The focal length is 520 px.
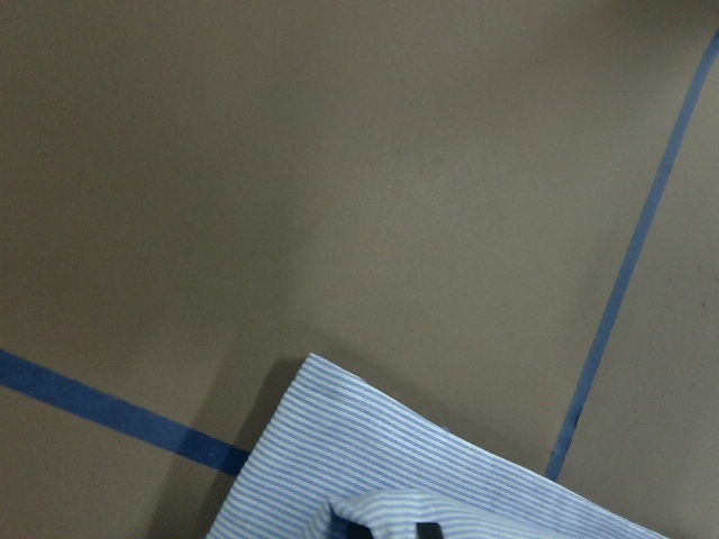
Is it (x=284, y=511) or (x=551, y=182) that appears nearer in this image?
(x=284, y=511)

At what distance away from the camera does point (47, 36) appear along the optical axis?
17.0 cm

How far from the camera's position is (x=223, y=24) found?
19.5cm

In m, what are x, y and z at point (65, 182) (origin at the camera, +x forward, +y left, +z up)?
(0.172, 0.097, 0.030)

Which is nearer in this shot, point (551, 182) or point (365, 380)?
point (365, 380)

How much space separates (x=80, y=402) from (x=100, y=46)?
0.120 m

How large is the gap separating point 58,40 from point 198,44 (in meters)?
0.045

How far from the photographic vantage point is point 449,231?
0.785 feet

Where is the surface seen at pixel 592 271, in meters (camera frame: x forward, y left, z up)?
(0.280, -0.124, 0.001)

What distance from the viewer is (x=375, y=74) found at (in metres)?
0.223

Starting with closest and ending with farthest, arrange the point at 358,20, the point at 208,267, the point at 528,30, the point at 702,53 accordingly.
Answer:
the point at 208,267 → the point at 358,20 → the point at 528,30 → the point at 702,53

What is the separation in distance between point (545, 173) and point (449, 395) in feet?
0.400

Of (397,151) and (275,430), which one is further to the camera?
(397,151)

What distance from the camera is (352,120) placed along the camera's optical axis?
0.218m

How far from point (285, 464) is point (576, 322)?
167 mm

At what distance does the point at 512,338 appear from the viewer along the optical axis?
0.254 metres

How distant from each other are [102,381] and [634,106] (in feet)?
0.982

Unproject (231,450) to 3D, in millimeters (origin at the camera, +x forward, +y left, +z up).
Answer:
(195, 48, -67)

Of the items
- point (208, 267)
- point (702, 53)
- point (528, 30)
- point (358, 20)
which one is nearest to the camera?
point (208, 267)

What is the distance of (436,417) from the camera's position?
9.24 inches

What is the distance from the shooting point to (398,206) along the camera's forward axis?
0.746ft

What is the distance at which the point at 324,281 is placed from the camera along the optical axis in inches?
8.36

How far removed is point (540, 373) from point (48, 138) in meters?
0.233
